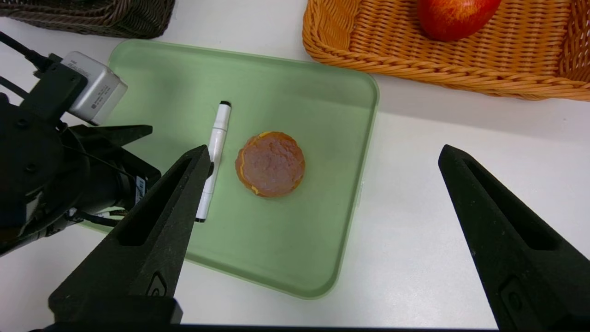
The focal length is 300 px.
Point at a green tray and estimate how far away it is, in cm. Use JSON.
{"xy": [271, 240], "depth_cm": 35.2}
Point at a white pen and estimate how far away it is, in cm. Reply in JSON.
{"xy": [222, 119], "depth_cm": 37.7}
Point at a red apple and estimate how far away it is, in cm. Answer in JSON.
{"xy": [453, 19], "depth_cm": 28.6}
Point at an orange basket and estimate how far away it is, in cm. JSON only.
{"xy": [523, 59], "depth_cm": 32.2}
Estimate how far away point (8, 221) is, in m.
0.177
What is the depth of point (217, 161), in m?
0.375
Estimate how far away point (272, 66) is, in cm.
39.2
